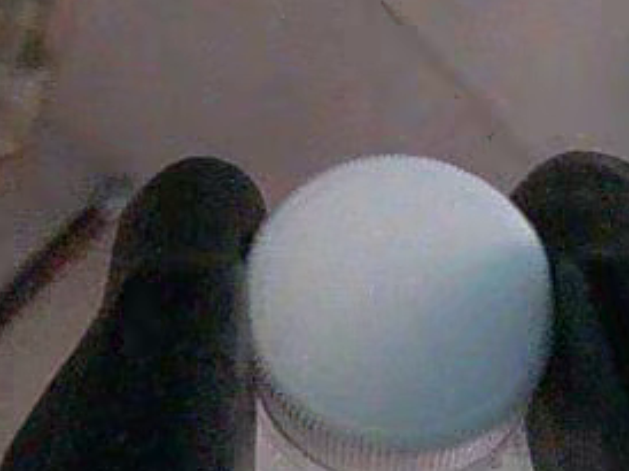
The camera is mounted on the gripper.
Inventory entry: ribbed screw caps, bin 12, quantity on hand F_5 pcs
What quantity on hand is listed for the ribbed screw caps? The listed quantity on hand is F_5 pcs.
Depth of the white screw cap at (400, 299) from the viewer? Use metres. 0.082 m.
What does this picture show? A round, pale cap with a ridged rim sits between two dark gripper fingers, above a blurry brownish-grey surface.
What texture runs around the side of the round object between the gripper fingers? Fine vertical ridges
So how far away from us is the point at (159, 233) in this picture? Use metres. 0.083 m.
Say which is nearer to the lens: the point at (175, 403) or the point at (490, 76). The point at (175, 403).
